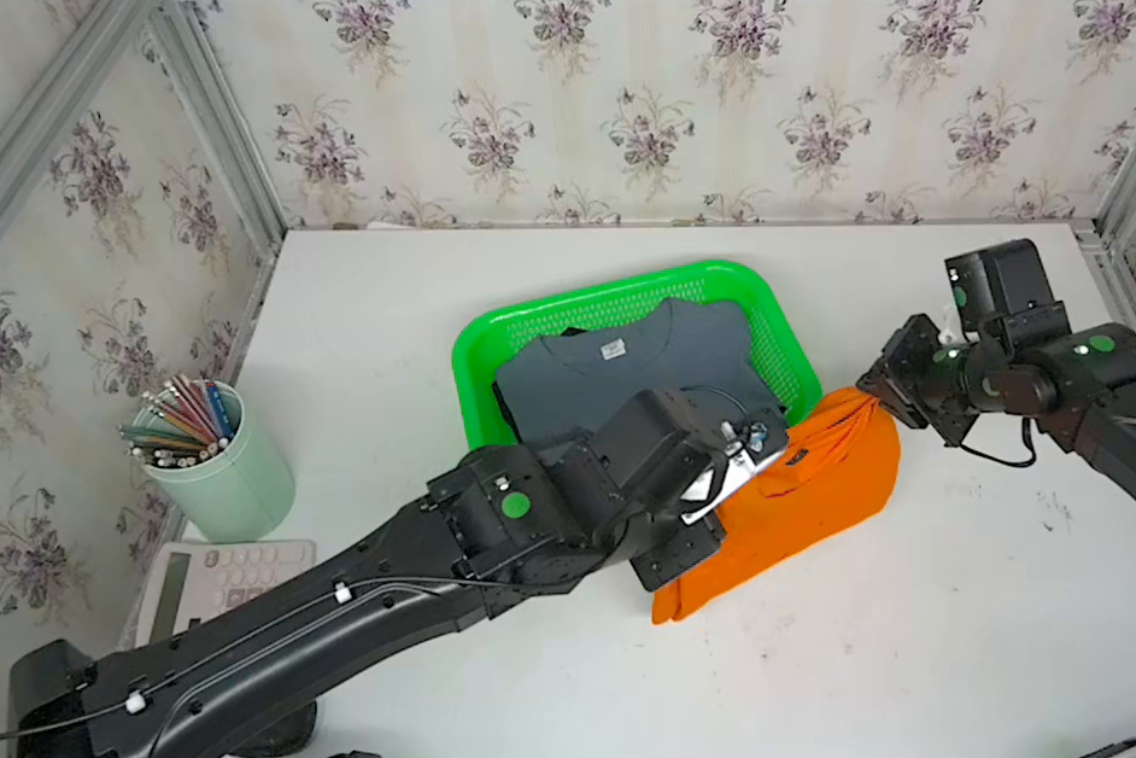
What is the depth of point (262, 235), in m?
1.235
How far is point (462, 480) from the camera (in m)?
0.487
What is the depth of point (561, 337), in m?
1.046
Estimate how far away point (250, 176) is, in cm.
116.8
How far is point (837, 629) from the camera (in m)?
0.888
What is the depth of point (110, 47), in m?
0.849
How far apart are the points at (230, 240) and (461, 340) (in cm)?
40.9
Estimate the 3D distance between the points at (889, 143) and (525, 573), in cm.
88.5
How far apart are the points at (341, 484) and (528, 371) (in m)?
0.239
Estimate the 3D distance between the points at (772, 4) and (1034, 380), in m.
0.626
